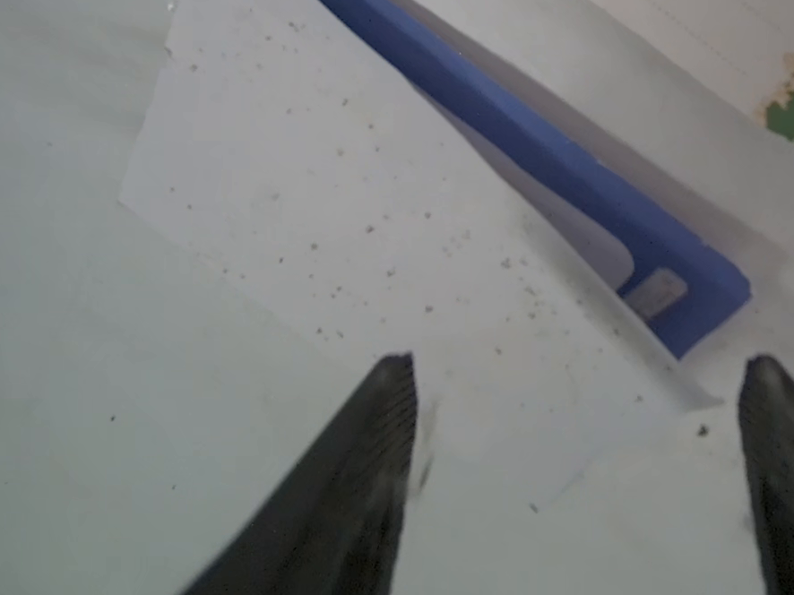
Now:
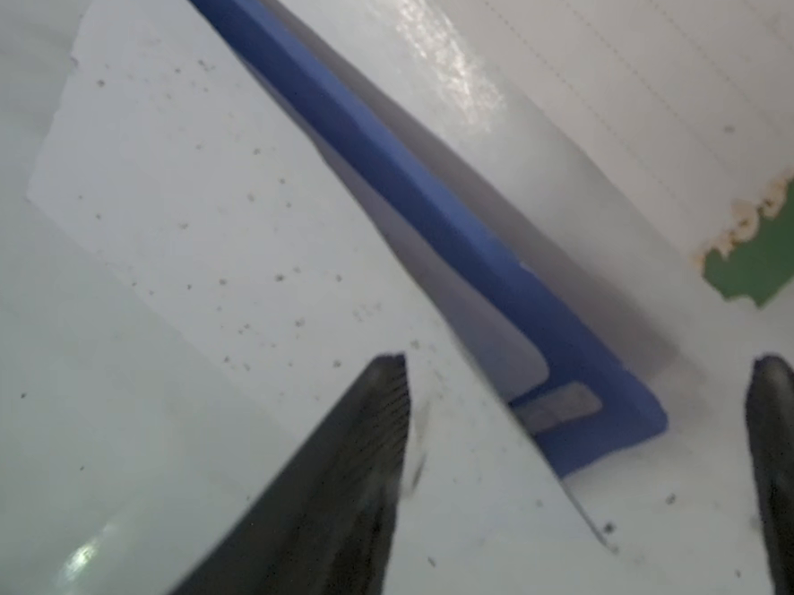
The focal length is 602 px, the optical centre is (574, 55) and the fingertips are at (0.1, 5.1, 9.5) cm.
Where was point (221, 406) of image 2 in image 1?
[316, 381]
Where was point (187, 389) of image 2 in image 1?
[281, 371]
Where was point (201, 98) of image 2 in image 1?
[290, 60]
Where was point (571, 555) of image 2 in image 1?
[673, 459]
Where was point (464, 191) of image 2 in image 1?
[540, 105]
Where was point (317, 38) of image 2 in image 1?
out of view
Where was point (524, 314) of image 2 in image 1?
[606, 210]
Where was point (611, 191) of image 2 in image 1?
[675, 72]
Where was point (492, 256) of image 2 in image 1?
[571, 160]
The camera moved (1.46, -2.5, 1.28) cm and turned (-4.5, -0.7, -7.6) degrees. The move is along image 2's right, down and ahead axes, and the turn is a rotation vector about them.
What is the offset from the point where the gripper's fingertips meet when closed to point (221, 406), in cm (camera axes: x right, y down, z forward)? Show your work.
Match in image 1: (316, 381)
Lens distortion: small
Corrected for the turn = (316, 381) rotated by (4.5, 0.7, 7.6) degrees = (298, 286)
Parallax in y = 286 − 406 = -120 px
Pixels from centre = 286 − 55 = 231 px
Depth = (focal length × move down − pixels from centre × move ahead) ÷ parallax = (602 × (-2.5) − 231 × 1.28) ÷ (-120) = (-1505 − 295.68) ÷ (-120) = -1800.68 ÷ (-120) = 15.0 cm
Right of the camera ≈ -8.8 cm
Down from the camera ≈ 8.2 cm
From the fingertips = (right, down, depth) − fingertips = (-8.8, 8.2, 15.0) − (0.1, 5.1, 9.5) = (-8.9, 3.1, 5.5) cm
If I closed now, would that point be between the fingertips? no
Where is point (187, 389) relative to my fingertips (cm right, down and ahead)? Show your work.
Match in image 1: (281, 371)
Lens distortion: small
Corrected for the turn = (281, 371) rotated by (4.5, 0.7, 7.6) degrees = (265, 273)
Parallax in y = 273 − 389 = -116 px
Pixels from centre = 273 − 55 = 218 px
Depth = (focal length × move down − pixels from centre × move ahead) ÷ parallax = (602 × (-2.5) − 218 × 1.28) ÷ (-116) = (-1505 − 279.04) ÷ (-116) = -1784.04 ÷ (-116) = 15.4 cm
Right of the camera ≈ -9.9 cm
Down from the camera ≈ 8.1 cm
From the fingertips = (right, down, depth) − fingertips = (-9.9, 8.1, 15.4) − (0.1, 5.1, 9.5) = (-10.0, 3.0, 5.9) cm
If I closed now, would that point be between the fingertips? no
